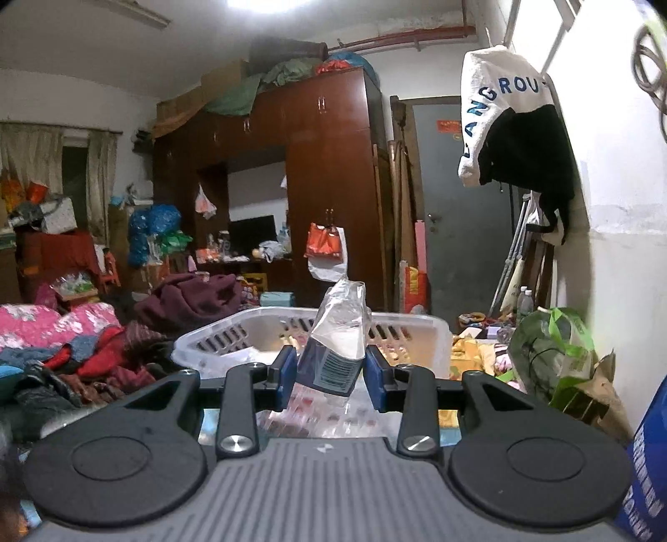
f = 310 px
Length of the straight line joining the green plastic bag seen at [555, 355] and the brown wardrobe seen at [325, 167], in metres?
about 2.17 metres

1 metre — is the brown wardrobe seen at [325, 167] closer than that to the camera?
no

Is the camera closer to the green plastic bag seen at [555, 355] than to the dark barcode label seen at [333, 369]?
no

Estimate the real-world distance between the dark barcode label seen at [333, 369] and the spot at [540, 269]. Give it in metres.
about 1.52 metres

